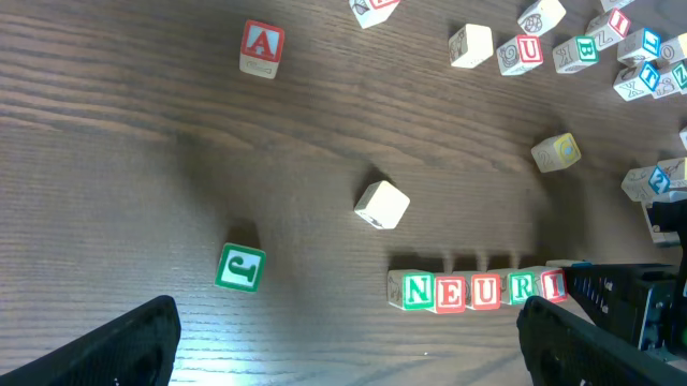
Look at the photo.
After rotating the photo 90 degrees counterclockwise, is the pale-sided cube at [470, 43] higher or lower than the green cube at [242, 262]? Higher
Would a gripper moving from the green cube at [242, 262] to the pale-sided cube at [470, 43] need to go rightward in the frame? Yes
